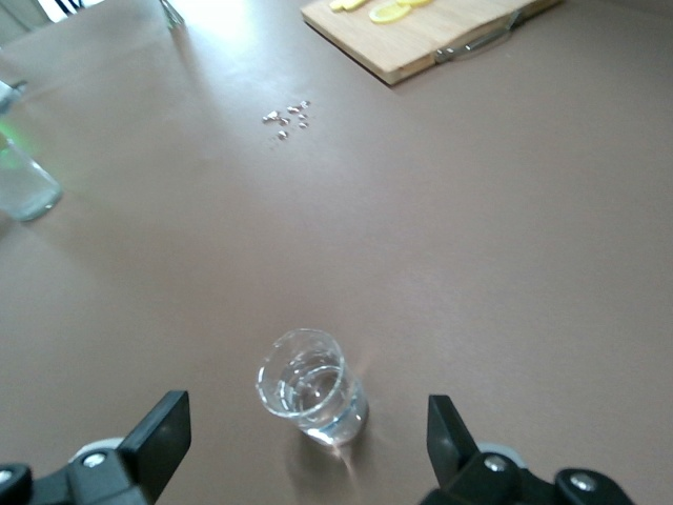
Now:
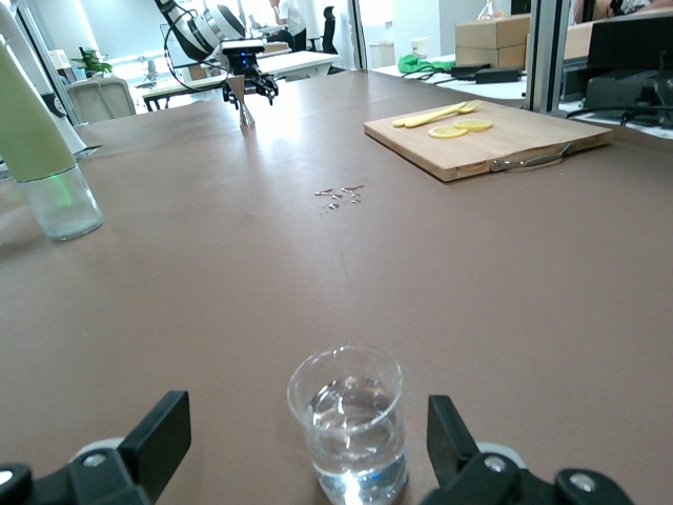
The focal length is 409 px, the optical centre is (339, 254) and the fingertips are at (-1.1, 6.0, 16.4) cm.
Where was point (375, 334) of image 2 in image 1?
[344, 295]
